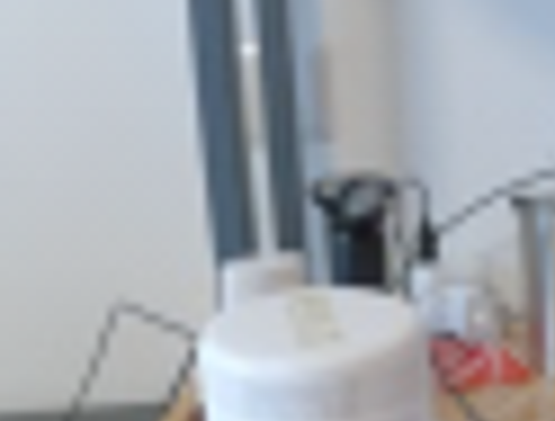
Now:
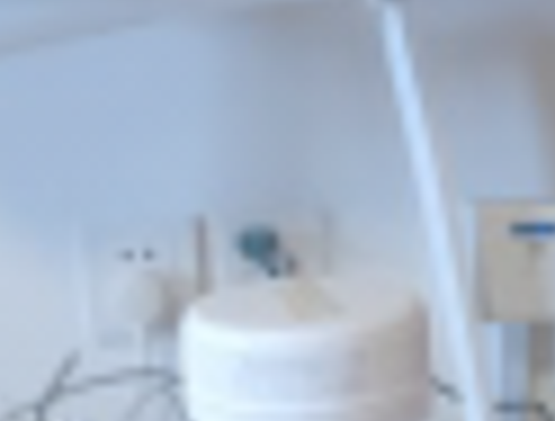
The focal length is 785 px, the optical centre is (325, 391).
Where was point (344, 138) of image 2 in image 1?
out of view
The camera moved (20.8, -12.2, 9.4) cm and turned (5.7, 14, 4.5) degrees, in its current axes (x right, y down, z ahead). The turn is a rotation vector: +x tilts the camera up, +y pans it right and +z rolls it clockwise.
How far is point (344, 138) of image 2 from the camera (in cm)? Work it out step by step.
In image 1: out of view, so can't triangulate
Depth: about 52.7 cm
